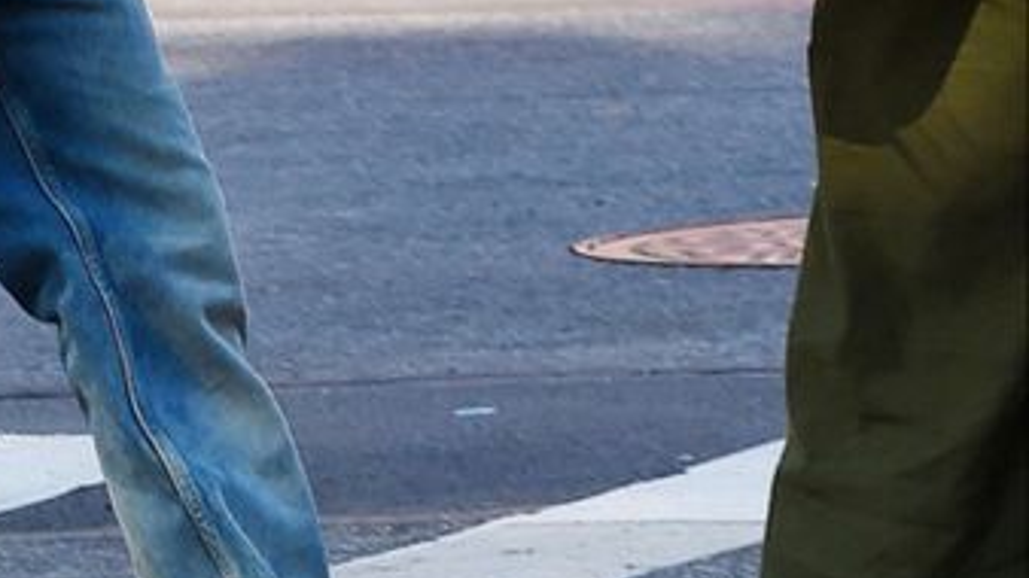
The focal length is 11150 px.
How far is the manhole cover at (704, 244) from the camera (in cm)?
1586.7
